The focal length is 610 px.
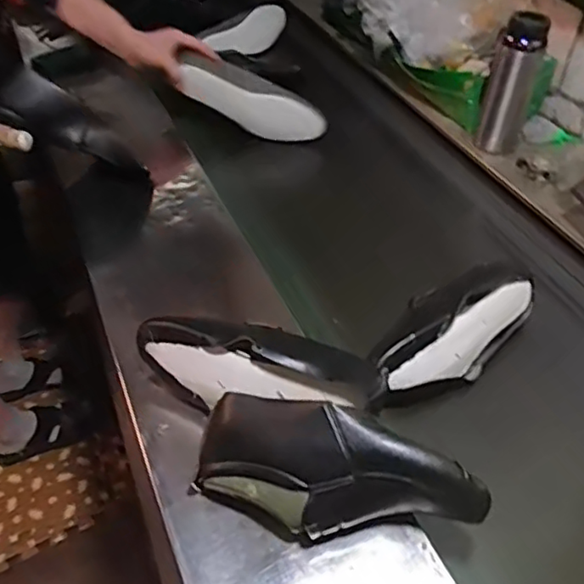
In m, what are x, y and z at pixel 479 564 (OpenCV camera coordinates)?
(0.243, 0.353, 0.783)

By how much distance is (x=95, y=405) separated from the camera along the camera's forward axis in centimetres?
155.4

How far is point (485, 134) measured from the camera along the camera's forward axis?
1.14 m

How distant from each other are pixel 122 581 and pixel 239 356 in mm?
917

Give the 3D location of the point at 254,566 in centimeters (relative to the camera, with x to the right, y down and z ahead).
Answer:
(-3.4, 25.0, 55.0)

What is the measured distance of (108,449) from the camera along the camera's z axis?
60.36 inches

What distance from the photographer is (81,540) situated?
1.36 m

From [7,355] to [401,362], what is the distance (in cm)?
122.7

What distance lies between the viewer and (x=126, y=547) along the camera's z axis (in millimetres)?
1345

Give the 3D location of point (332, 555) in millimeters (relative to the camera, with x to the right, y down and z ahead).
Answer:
(37, 243, 557)

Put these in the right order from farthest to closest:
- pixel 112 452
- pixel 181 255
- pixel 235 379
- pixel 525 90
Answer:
pixel 112 452 > pixel 525 90 > pixel 181 255 > pixel 235 379

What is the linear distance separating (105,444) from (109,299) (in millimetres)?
683

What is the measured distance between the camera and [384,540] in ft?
1.84

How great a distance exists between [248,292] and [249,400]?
0.45m

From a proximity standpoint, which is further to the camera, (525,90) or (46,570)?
(46,570)

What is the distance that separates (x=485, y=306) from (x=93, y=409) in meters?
1.12

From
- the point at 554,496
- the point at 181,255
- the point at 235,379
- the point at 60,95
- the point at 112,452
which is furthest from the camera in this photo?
the point at 112,452

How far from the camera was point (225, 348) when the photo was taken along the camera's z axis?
2.087 ft

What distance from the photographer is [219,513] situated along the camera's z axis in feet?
1.93

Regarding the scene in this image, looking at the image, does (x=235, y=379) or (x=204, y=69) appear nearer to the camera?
(x=235, y=379)

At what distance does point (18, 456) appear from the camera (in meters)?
1.46

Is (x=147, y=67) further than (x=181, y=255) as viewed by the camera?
Yes

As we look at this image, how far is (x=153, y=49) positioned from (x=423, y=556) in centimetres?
96.0
